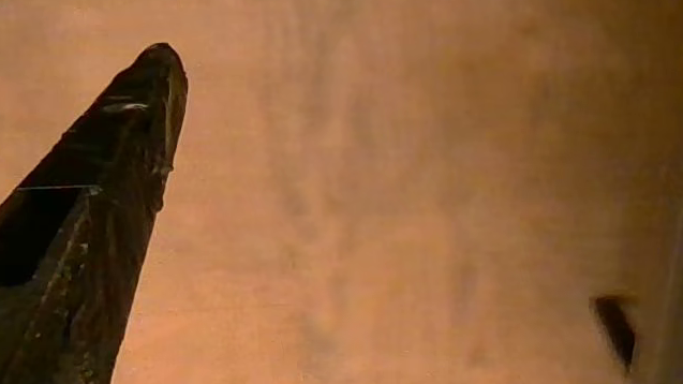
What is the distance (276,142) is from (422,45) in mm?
111

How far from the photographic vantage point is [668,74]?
404mm

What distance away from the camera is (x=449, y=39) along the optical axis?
0.398 m

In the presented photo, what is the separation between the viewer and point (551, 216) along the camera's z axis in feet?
1.524

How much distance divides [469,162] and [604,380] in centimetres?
23.5

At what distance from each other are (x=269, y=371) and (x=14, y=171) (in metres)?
0.234

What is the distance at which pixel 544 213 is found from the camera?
1.524 ft

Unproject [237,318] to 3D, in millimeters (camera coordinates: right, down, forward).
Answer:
(-74, 89, 517)

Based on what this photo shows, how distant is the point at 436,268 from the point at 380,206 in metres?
0.066

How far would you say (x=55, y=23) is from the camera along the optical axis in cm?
39.8

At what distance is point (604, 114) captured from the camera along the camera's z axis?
1.383 feet

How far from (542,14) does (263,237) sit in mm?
233

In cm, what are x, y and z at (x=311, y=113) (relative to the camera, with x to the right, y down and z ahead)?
(-1.8, -4.9, 42.7)

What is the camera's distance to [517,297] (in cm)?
50.5

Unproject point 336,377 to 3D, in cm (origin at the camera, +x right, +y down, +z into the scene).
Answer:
(-0.3, 14.0, 54.8)

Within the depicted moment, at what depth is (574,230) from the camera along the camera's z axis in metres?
0.471

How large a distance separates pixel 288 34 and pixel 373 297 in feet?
0.671

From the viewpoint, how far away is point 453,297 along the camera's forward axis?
50.5cm
